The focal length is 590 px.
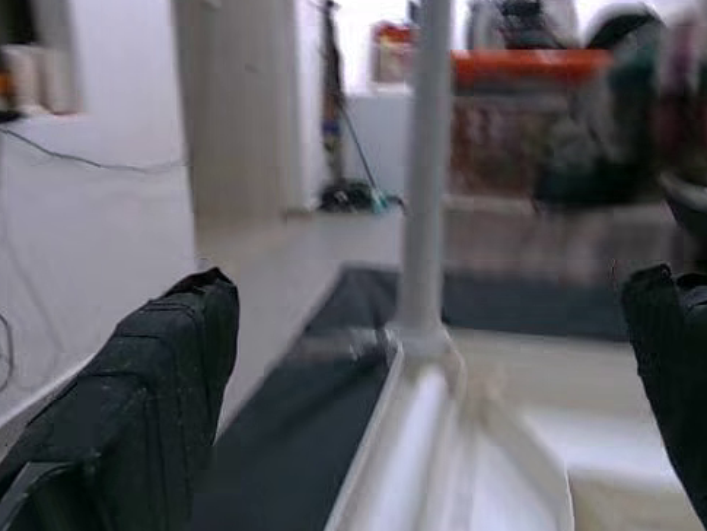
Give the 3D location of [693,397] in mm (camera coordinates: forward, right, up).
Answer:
(80, 47, -18)

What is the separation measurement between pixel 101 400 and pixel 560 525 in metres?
0.339

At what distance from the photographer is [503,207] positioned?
1.015 m

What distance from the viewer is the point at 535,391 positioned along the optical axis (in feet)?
1.439

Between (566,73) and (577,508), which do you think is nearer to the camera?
(577,508)

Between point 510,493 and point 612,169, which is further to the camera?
point 612,169

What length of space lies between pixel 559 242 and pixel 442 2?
0.712 metres

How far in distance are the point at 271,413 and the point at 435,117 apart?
250mm

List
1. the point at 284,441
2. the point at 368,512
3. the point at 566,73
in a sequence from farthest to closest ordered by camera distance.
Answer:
the point at 566,73
the point at 284,441
the point at 368,512

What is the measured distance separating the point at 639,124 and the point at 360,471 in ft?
2.833

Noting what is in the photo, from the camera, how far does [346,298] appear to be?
65.0 centimetres

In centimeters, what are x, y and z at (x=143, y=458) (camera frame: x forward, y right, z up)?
(7.0, -2.4, -2.2)

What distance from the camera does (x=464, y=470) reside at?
37.2cm

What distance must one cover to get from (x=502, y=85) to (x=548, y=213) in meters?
0.235

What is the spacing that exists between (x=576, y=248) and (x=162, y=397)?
1.014 meters

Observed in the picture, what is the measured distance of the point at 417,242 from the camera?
1.438 feet

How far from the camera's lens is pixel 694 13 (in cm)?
93.0

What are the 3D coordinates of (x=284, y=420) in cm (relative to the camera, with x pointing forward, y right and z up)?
(44.5, -5.0, -11.4)

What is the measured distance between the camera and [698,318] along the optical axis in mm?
80

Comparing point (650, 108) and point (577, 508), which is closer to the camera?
point (577, 508)

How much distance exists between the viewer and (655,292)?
0.302ft

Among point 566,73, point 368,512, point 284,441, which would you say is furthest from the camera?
point 566,73

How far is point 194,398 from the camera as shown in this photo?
0.084 metres
